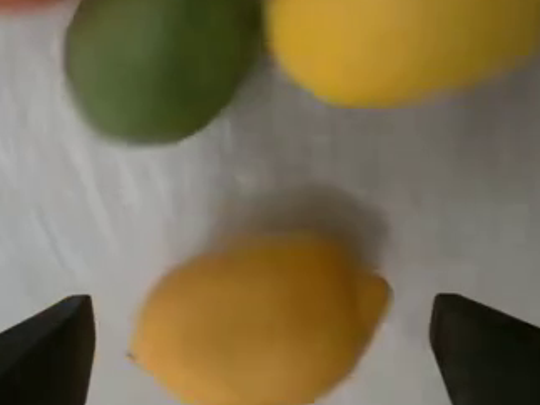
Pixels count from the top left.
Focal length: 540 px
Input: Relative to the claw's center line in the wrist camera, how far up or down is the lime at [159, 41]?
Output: up: 0.05 m
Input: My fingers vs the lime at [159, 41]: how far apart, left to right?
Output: left: 0.02 m
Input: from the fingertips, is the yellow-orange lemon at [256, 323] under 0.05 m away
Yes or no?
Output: yes
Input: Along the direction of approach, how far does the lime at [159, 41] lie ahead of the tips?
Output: 0.03 m
